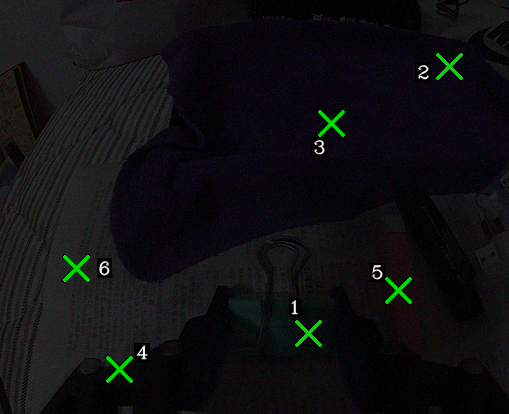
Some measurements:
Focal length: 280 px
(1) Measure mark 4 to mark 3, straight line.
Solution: 18.5 centimeters
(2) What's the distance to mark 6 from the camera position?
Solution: 13.4 centimeters
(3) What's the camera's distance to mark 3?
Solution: 18.7 centimeters
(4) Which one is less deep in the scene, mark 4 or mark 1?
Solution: Mark 4
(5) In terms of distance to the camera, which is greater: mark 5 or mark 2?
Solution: Mark 2
